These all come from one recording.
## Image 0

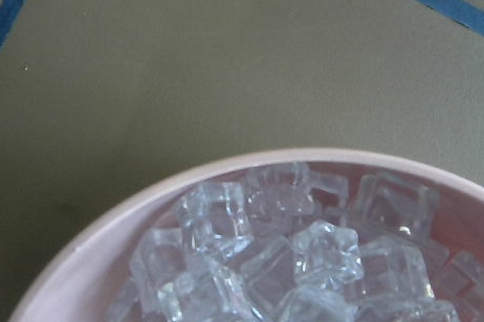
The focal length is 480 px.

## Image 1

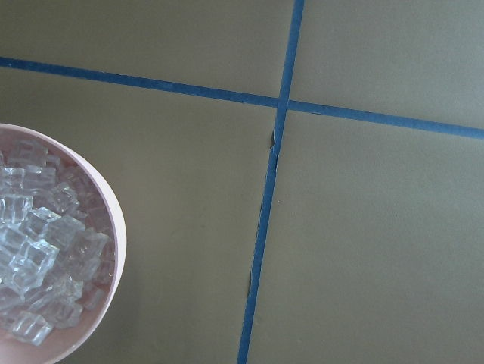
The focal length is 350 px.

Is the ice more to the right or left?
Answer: left
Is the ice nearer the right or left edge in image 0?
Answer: right
